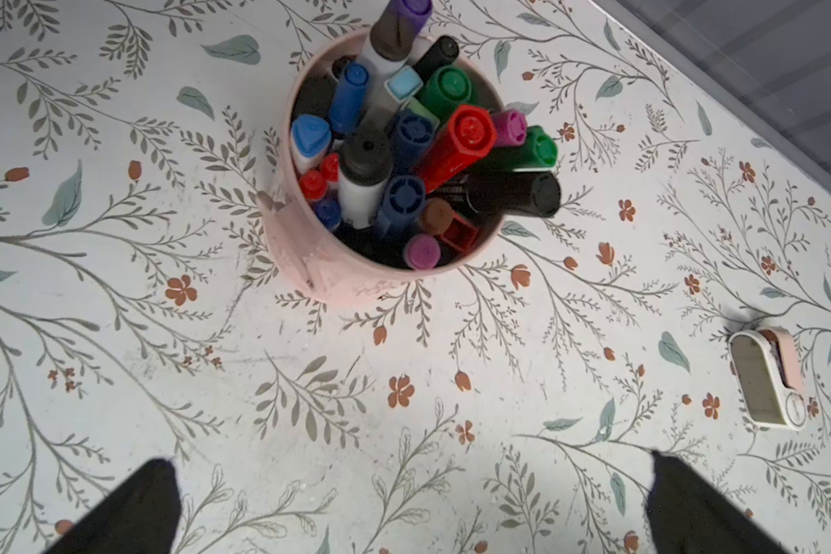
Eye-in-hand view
Operator: Could you work out how far sideways the hand has to go to line up with the pink cup near <291, 219>? Roughly is fine.
Robot: 4 centimeters left
Operator: If the hand keeps moving straight where it points, how far until the fingertips are level with the pink cup near <291, 219>? Roughly is fine.
Robot: 9 centimeters
